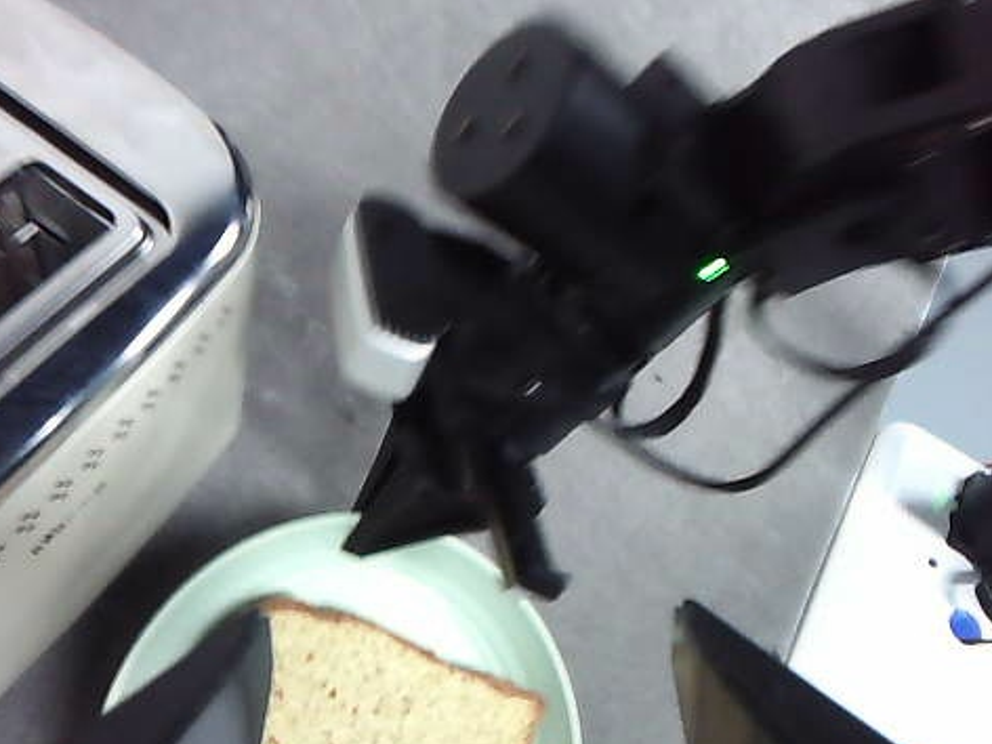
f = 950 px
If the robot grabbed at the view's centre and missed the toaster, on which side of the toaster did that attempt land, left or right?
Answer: Right.
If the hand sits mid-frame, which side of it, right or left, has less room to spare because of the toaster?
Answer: Left.
